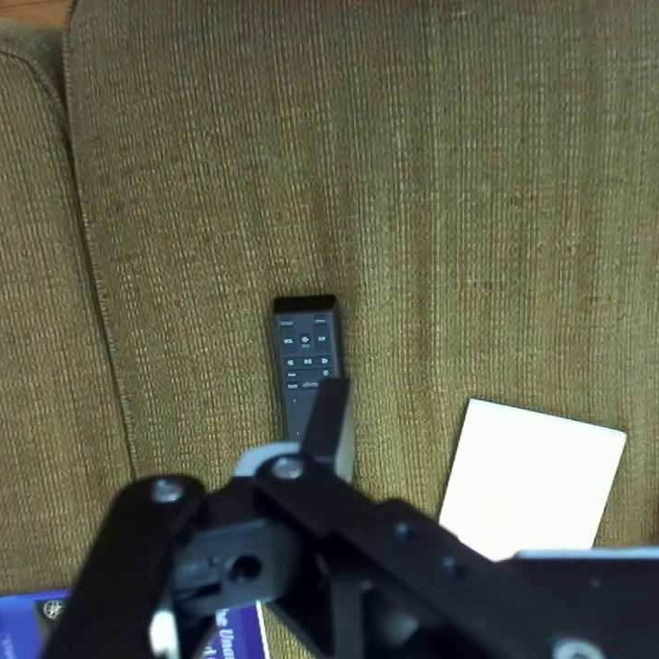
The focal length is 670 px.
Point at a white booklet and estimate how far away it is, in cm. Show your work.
Position in the image: (531, 477)
Endpoints: (451, 468), (604, 507)
Apparent size = sqrt((604 - 451)^2 + (507 - 468)^2) = 158 px
Real size ≈ 12.6 cm
Distance from the camera = focal length * real size / apparent size = 670 * 12.6 / 158 = 53.4 cm
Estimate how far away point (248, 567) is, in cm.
11.4
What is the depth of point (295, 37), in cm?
45.2
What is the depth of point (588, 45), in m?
0.455
